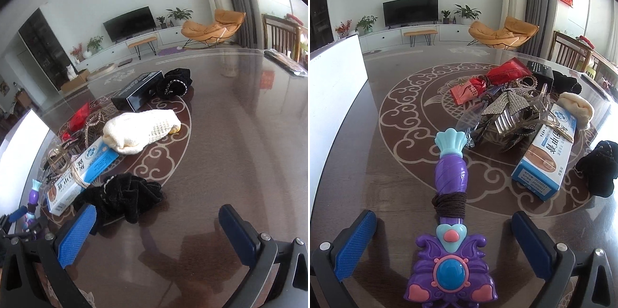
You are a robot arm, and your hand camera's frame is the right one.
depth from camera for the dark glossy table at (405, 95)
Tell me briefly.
Along the camera's viewing axis, the dark glossy table at (405, 95) is 20.8 cm out.
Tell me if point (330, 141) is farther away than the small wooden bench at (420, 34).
No
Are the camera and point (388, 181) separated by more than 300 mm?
No
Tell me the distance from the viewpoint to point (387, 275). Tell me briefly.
The z-distance from the camera to point (387, 275) is 7.5 cm.
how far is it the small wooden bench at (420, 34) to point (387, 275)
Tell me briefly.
distance from the small wooden bench at (420, 34) to point (387, 275) is roughly 259.1 cm
